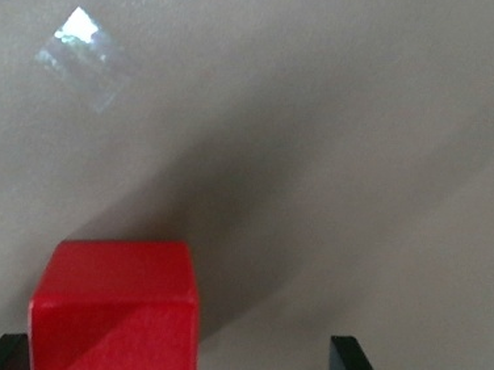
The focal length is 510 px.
[request] How far does the camera sit from the red block at column 113, row 303? Roughly is fine.
[reply] 146 mm.
[request] To get the red block at column 113, row 303 straight ahead of the gripper, up or down in its camera view?
[reply] Up.
[request] Left/right offset of the red block at column 113, row 303 with respect to the end effector? Roughly is fine.
[reply] Left 18 mm.
